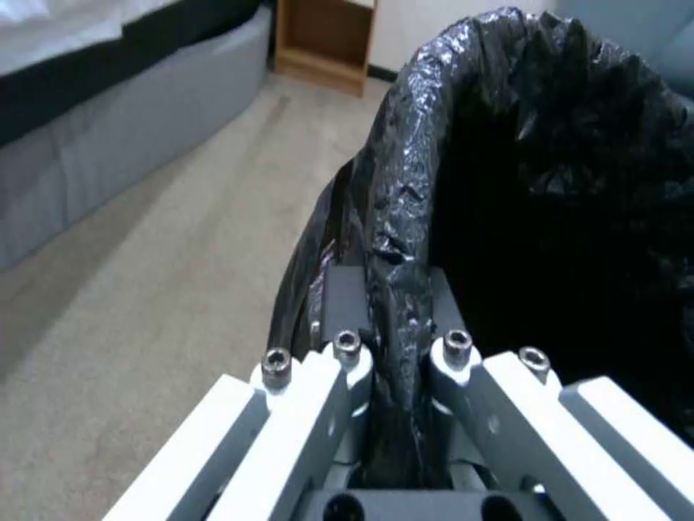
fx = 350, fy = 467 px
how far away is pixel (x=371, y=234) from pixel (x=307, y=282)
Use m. 0.046
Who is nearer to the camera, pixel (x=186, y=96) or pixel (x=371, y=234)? pixel (x=371, y=234)
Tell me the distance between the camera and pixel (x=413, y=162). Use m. 0.112
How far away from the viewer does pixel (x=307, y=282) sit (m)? 0.145
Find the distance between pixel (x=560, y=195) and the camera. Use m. 0.185
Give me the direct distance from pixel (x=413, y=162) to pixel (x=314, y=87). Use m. 1.514
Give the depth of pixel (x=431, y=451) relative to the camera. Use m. 0.092
